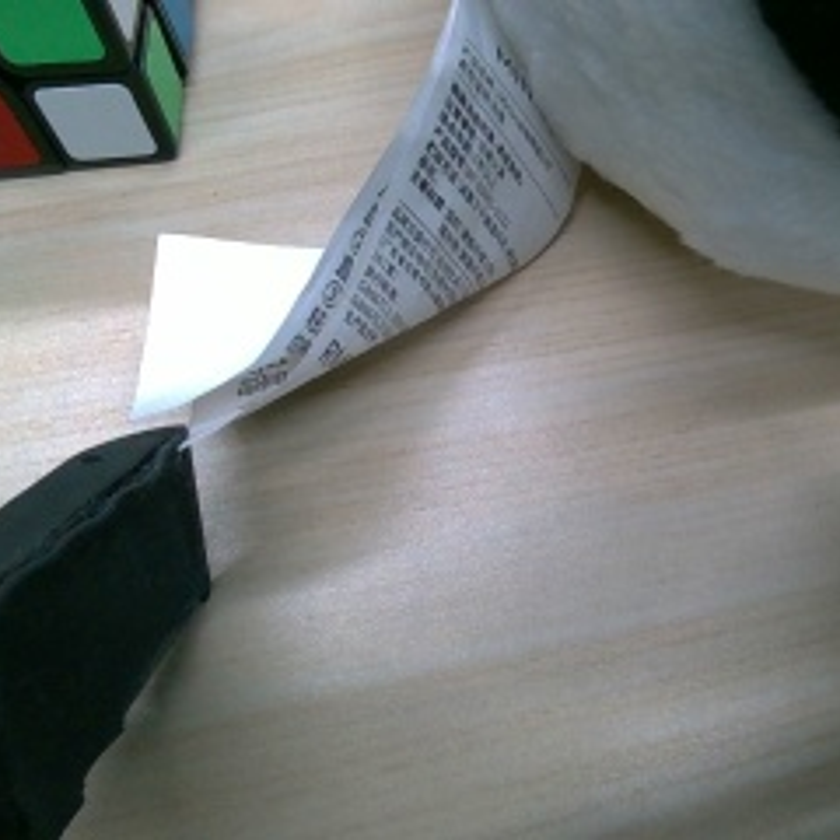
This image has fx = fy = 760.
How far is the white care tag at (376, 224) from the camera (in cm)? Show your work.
Actual span ≈ 6.9 cm
Opposite edges: (143, 414), (529, 101)
Span in pixels = √((529 - 143)² + (414 - 101)²) = 497 px
Distance = focal length × actual span / span in pixels = 760 × 6.9 / 497 = 10.6 cm
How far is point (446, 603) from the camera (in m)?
0.095
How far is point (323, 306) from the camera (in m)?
0.092
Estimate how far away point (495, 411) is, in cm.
10.8
